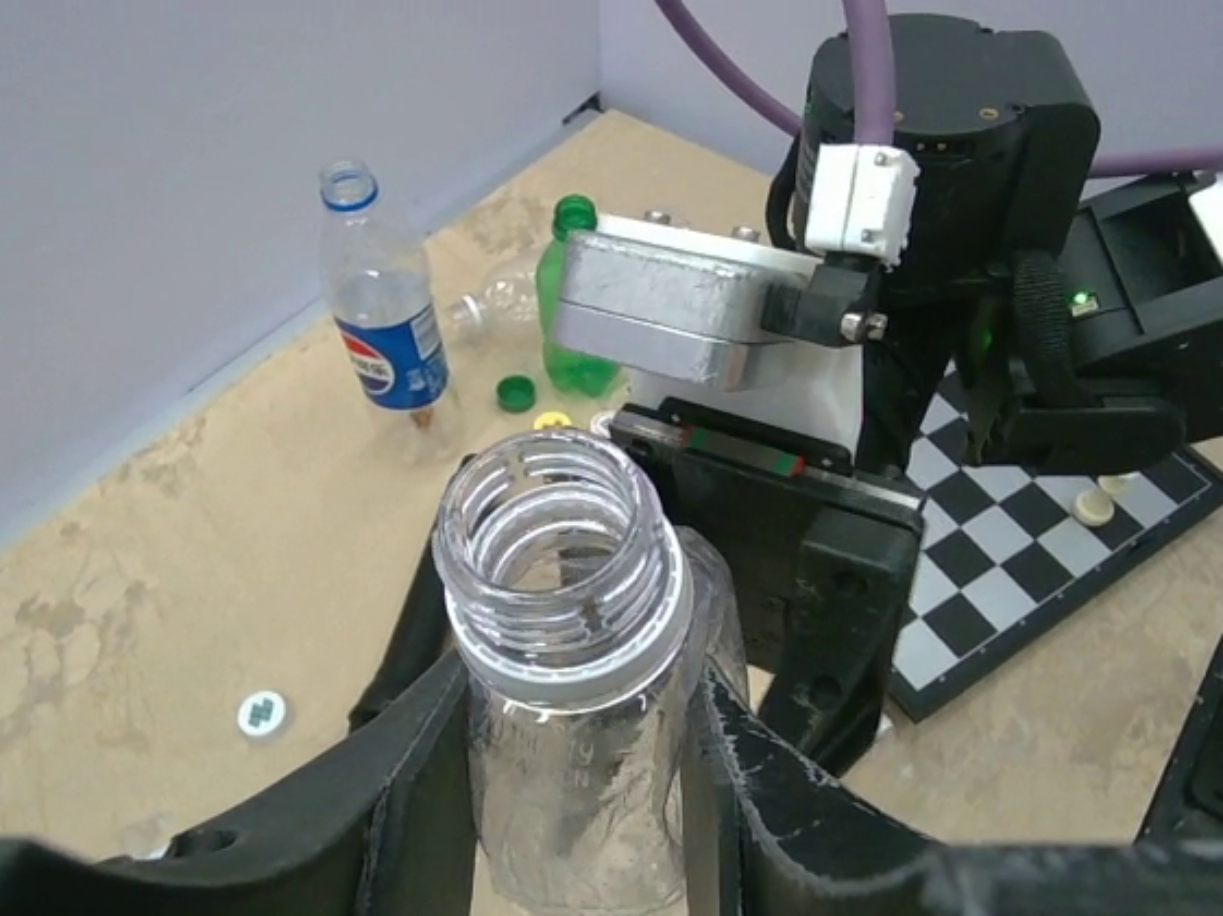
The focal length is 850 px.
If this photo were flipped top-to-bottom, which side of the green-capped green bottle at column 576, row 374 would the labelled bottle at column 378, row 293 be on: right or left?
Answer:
left
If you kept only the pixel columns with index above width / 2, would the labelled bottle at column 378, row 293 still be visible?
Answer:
no
